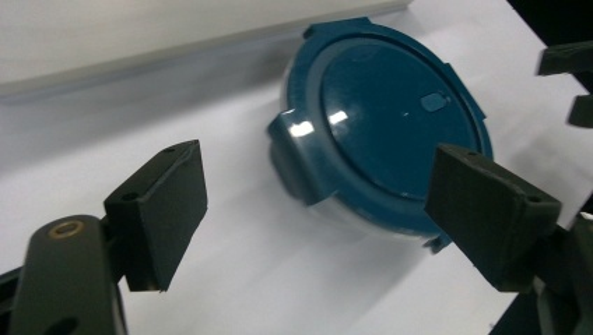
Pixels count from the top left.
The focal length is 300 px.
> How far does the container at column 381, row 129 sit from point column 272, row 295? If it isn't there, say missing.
119 millimeters
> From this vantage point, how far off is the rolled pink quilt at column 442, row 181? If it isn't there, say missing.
missing
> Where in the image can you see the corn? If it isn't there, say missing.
missing
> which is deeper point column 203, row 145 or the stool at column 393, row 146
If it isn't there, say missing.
missing
